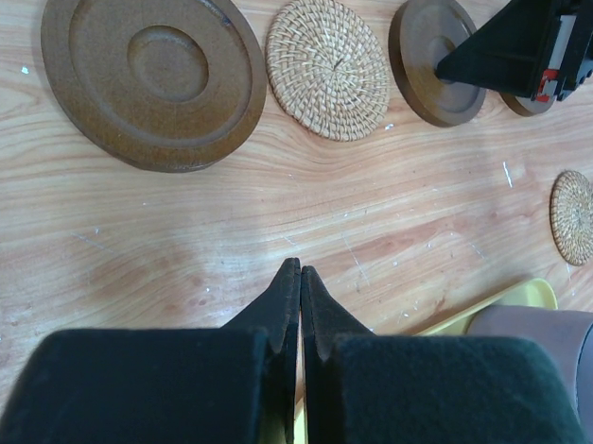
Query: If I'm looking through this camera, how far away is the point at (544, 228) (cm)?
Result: Depth: 37.9 centimetres.
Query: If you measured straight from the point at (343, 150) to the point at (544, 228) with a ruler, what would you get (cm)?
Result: Best guess: 26.5 centimetres.
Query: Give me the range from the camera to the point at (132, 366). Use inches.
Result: 1.3 inches or so.
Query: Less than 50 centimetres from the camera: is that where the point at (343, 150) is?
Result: Yes
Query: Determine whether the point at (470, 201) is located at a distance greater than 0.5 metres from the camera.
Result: No
